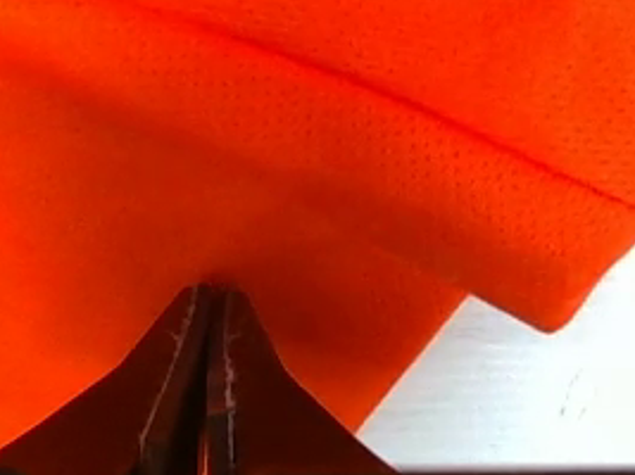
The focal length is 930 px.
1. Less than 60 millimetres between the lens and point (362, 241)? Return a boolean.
False
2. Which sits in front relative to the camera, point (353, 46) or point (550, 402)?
Point (353, 46) is the nearer one.
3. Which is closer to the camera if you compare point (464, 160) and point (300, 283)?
That would be point (464, 160).
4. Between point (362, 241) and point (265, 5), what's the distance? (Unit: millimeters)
That's roughly 38 millimetres.
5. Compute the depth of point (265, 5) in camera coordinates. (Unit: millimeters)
Point (265, 5) sits about 118 millimetres away.
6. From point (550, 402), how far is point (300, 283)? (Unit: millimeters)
approx 49 millimetres
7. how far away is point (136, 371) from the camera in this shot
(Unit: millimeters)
107 millimetres from the camera.
